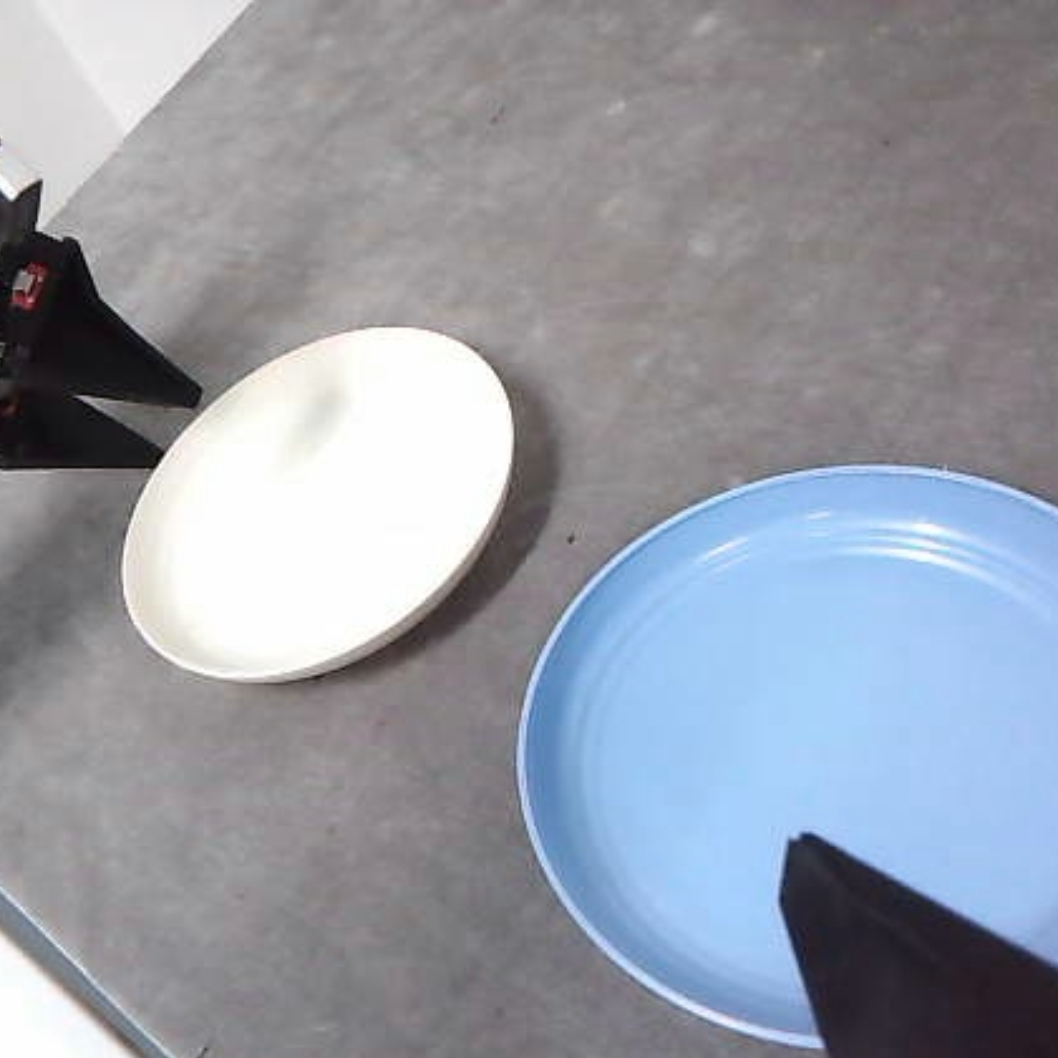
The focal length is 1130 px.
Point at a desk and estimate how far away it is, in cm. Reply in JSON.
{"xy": [749, 227], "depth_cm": 51.8}
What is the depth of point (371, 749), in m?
0.454
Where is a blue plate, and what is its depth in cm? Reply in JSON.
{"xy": [850, 741], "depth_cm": 36.7}
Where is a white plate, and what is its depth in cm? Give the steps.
Pixel: (323, 505)
Endpoints: (137, 630), (501, 387)
Apparent size = sqrt((501 - 137)^2 + (630 - 387)^2) = 438 px
Actual size ≈ 19.5 cm
Distance from the camera = focal length * actual size / apparent size = 1130 * 19.5 / 438 = 50.3 cm
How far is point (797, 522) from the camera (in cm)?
40.8
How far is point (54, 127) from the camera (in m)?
1.401
